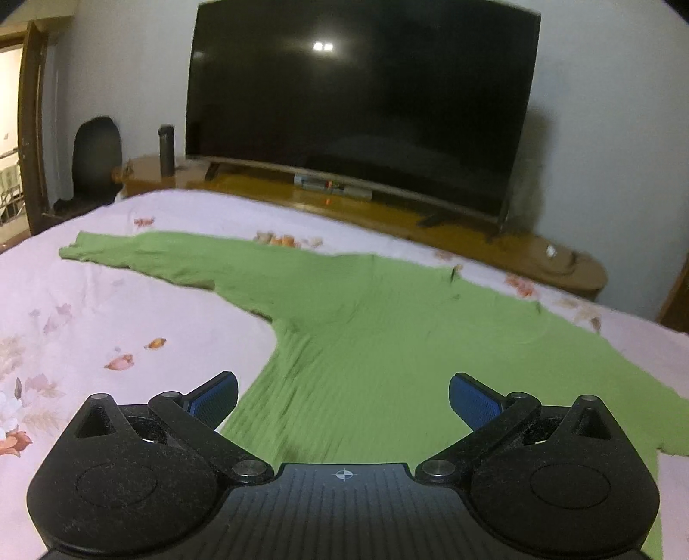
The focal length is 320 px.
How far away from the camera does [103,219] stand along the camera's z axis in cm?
44.8

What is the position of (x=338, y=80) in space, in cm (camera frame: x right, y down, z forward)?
(-2.5, -65.3, 81.9)

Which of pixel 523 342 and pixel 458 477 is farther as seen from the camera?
pixel 523 342

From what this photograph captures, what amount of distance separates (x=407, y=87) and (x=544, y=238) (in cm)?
75.6

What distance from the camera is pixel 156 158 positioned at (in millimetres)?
1338

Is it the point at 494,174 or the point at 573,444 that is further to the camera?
the point at 494,174

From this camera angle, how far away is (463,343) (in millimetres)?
332

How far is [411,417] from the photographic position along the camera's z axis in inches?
9.57

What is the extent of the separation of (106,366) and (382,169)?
2.937ft

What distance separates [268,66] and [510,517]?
1.174 metres

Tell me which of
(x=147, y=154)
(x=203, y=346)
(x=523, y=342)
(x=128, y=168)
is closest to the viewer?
(x=203, y=346)

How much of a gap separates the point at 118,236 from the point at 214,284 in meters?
0.229

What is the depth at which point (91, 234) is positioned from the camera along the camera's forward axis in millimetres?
393

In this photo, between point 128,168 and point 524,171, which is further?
point 128,168

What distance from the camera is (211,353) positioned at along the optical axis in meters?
0.269

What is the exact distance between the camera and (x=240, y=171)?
1122 mm

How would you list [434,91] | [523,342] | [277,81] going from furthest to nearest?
[277,81]
[434,91]
[523,342]

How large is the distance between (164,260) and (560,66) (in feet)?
4.327

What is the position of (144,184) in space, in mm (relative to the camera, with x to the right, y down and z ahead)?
(-786, -440, 1029)

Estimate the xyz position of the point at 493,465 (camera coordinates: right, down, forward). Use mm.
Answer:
(31, 36, 58)

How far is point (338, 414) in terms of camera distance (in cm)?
23.6

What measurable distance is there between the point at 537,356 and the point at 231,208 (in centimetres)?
54.3

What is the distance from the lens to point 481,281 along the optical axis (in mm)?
467
